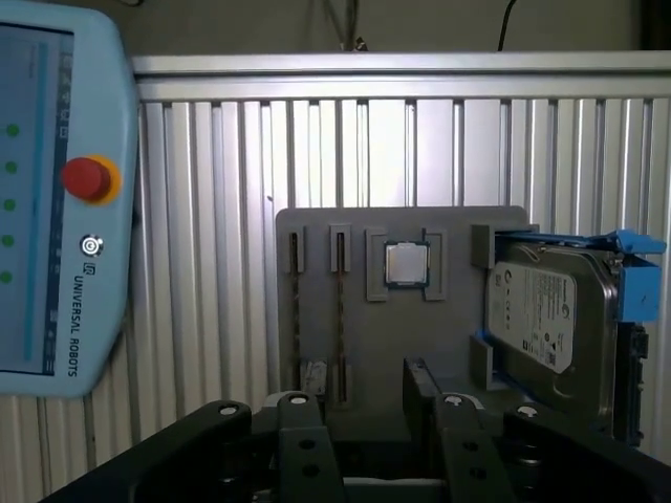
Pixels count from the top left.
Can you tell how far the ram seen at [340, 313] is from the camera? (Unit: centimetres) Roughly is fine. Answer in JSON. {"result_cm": 34}
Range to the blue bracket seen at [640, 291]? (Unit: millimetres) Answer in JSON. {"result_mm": 192}
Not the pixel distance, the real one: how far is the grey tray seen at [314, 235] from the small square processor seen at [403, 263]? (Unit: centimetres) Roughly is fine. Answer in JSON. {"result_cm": 7}
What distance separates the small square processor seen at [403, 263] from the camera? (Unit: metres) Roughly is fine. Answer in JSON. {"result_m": 0.33}
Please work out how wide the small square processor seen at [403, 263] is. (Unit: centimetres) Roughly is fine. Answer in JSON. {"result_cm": 3}
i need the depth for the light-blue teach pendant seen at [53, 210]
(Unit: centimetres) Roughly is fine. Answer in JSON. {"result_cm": 31}
